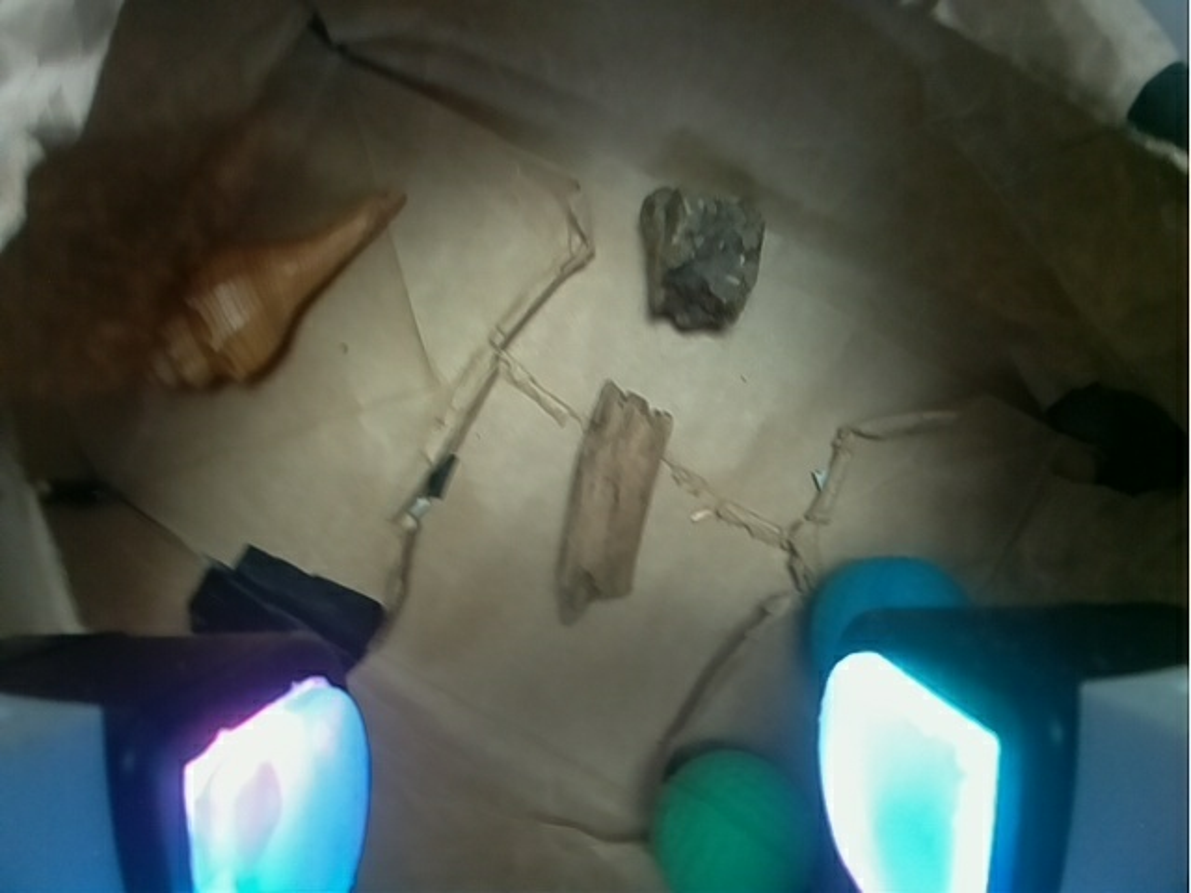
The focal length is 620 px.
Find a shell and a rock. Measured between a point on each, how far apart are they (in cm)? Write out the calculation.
Shell: pixel (250, 293), depth ≈ 16.3 cm
Rock: pixel (704, 240), depth ≈ 15.4 cm
Difference in the image plane ≈ 12.1 cm
Depth difference = 16.3 - 15.4 = 0.9 cm
Total distance = sqrt(difference in the image plane^2 + depth difference^2) = sqrt(12.1^2 + 0.9^2) = 12.1 cm
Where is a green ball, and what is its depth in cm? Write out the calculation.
Pixel: (734, 826)
Edges: (654, 821), (812, 821)
Size in pixels = 812 - 654 = 158 px
Real size ≈ 3.9 cm
Depth = focal length * real size / size in pixels = 620 * 3.9 / 158 = 15.3 cm
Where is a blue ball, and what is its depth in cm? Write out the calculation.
Pixel: (869, 585)
Edges: (807, 637), (939, 567)
Size in pixels = sqrt((939 - 807)^2 + (637 - 567)^2) = 149 px
Real size ≈ 4.0 cm
Depth = focal length * real size / size in pixels = 620 * 4.0 / 149 = 16.6 cm
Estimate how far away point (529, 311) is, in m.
0.18
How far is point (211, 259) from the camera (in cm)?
16.5
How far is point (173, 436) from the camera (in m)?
0.18
